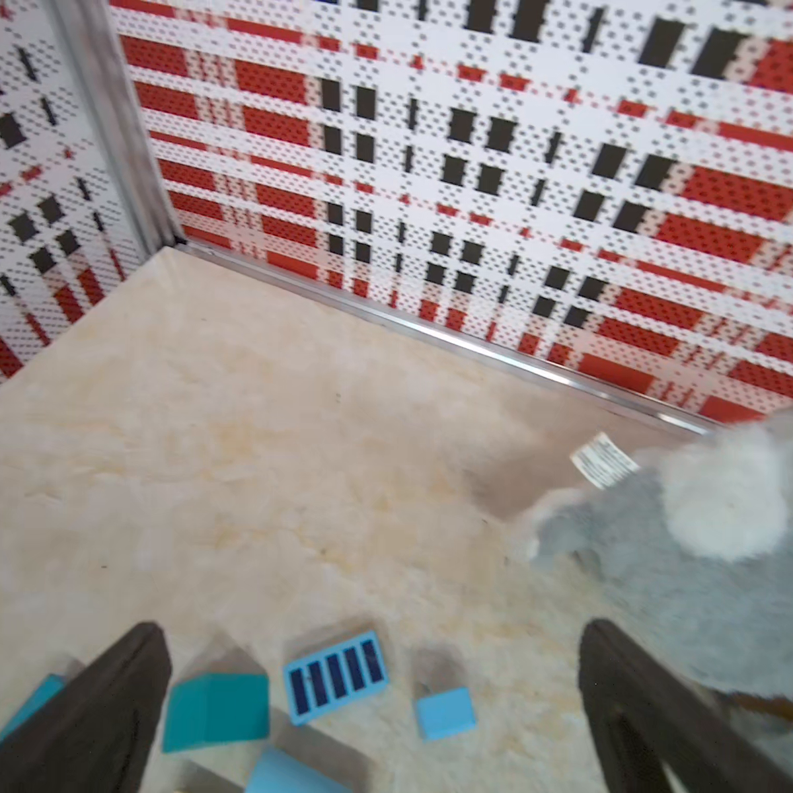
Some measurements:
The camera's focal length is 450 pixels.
<question>how far left-right is the teal block near (219, 706) relative to the hand
Use mm.</question>
<answer>left 80</answer>
<question>How much approach distance remains between the fingertips and the teal block near (219, 706) in mm? Leave out the unit.</question>
<answer>79</answer>
<question>wrist camera: gripper needs up or down to point at the teal block near (219, 706)?</question>
<answer>down</answer>
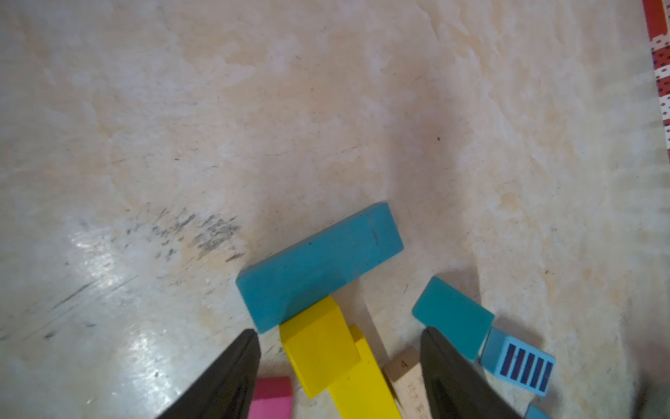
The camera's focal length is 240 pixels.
<question>how far left-right is the yellow block near (317, 341) relative to the hand
Use mm.</question>
<answer>left 10</answer>
<question>How much approach distance remains between the fingertips and the yellow block near (317, 341) in mm? Leave out the unit.</question>
<answer>9</answer>
<question>wrist camera: gripper needs up or down to point at the yellow block near (317, 341)?</question>
<answer>down</answer>
